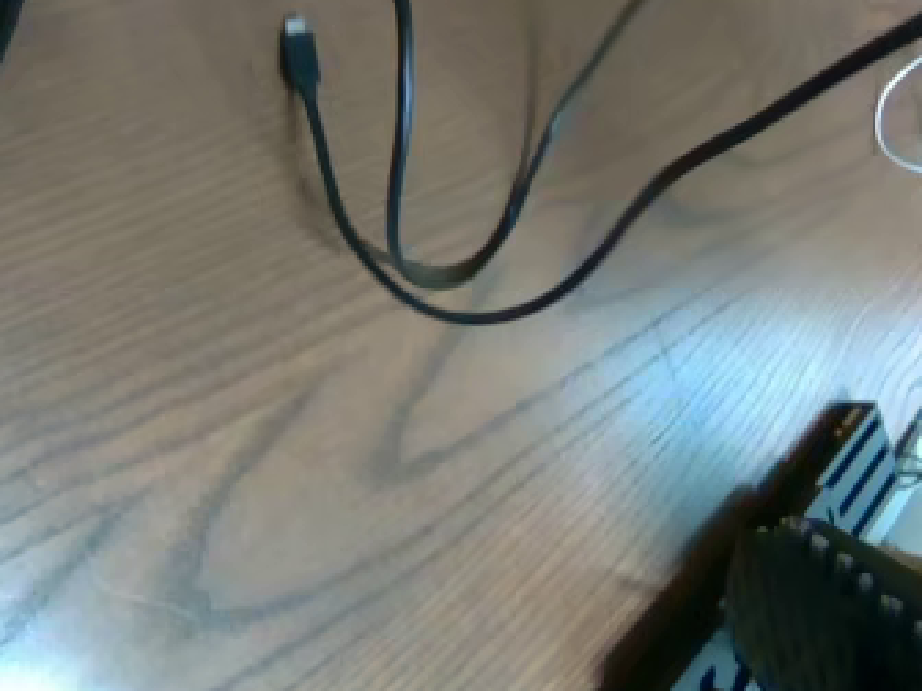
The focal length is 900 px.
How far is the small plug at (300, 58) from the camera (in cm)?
36.2
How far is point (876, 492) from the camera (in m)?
0.561
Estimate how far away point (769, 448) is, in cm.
53.0
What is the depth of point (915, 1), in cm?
75.0
